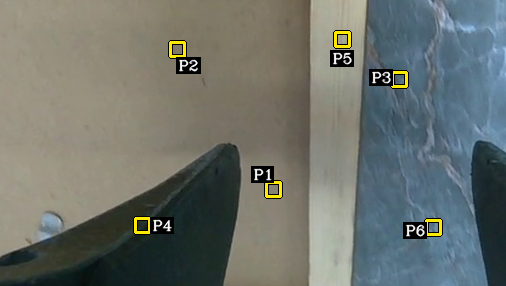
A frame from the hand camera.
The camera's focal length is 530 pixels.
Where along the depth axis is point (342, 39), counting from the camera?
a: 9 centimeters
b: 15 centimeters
b
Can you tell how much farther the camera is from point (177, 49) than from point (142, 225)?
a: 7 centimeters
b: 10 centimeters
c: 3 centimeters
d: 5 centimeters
a
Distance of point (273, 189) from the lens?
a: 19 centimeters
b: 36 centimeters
a
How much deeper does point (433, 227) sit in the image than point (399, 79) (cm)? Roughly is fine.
3 centimeters
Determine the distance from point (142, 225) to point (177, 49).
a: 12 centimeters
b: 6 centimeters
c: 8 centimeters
c
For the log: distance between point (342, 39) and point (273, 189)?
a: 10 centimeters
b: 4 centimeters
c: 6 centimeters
c
